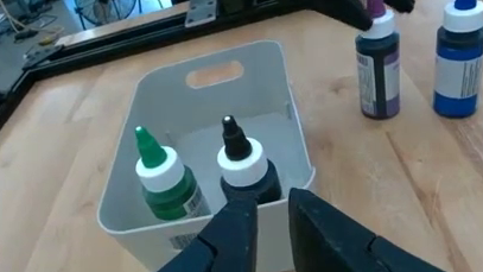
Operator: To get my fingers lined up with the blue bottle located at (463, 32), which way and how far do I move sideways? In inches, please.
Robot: Right 6.2 inches
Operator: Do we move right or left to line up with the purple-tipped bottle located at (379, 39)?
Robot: Right
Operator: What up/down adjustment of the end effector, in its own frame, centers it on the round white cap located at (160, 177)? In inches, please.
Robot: Down 1.8 inches
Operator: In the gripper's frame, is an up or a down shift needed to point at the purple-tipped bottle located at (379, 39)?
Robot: Up
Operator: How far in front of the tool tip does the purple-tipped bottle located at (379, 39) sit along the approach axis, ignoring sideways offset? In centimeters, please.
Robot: About 21.5 centimeters
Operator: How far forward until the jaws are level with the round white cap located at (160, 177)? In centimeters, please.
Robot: About 10.7 centimeters
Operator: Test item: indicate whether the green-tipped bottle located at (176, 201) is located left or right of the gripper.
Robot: Left
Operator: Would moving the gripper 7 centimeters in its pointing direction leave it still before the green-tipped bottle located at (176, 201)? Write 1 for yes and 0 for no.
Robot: 1
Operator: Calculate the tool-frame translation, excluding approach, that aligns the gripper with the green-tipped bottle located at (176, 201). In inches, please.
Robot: Left 1.8 inches and down 2.5 inches
